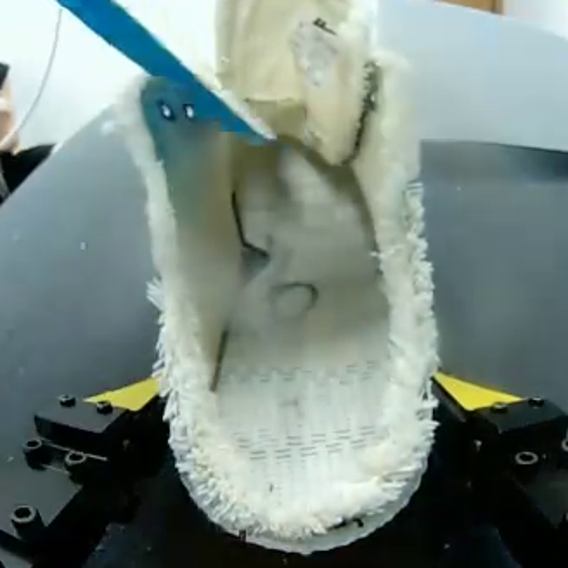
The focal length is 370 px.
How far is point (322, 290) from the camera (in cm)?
14.7
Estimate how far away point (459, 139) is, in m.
0.345
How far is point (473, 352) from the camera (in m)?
0.136
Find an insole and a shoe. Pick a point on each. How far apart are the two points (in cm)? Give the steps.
Insole: at (302, 378), depth ≈ 11.3 cm
Shoe: at (291, 295), depth ≈ 14.5 cm
Gap in the image plane ≈ 2.4 cm
Depth gap = 14.5 − 11.3 = 3.2 cm
Straight-line distance = √(gap in the image plane² + depth gap²) = √(2.4² + 3.2²) = 4.0 cm
